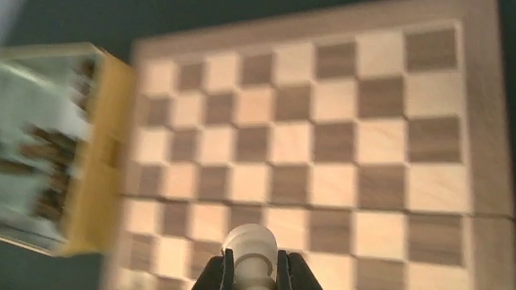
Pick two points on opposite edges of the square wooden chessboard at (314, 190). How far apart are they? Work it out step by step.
True size: about 27.8 cm
Edges: (122, 202), (510, 179)
Size in the image = sqrt((510 - 122)^2 + (202 - 179)^2) = 389 px
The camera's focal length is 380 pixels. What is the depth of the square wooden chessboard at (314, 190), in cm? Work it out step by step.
Distance from the camera = focal length * true size / size in the image = 380 * 27.8 / 389 = 27.2 cm
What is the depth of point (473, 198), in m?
0.215
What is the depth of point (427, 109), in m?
0.236
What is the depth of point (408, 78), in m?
0.245
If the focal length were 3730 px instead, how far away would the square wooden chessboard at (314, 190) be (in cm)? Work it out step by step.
Distance from the camera = focal length * true size / size in the image = 3730 * 27.8 / 389 = 266.6 cm
